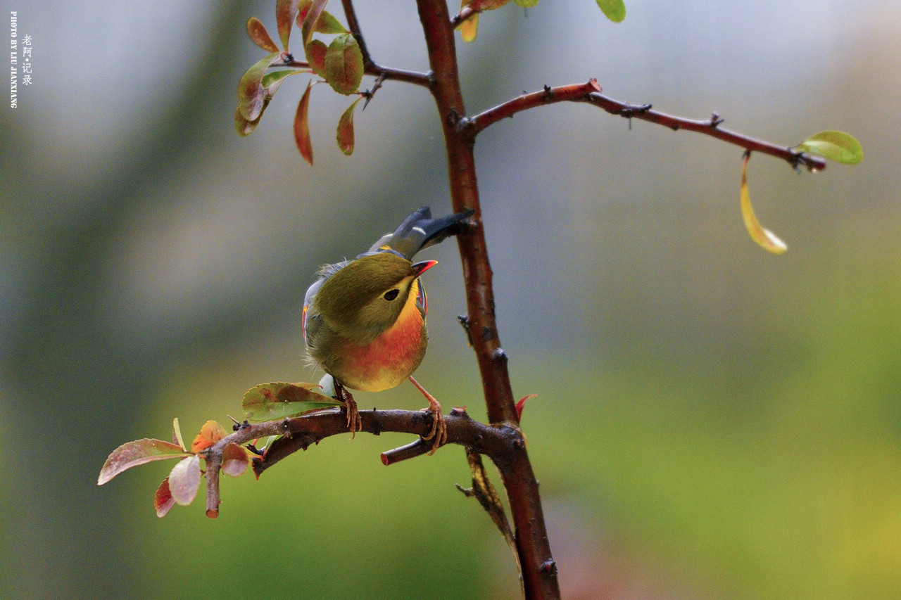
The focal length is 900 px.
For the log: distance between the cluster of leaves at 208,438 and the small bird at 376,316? Around 95 millimeters
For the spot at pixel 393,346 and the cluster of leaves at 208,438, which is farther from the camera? The spot at pixel 393,346
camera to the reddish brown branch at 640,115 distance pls Around 323 millimeters
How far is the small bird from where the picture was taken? Around 366 millimeters
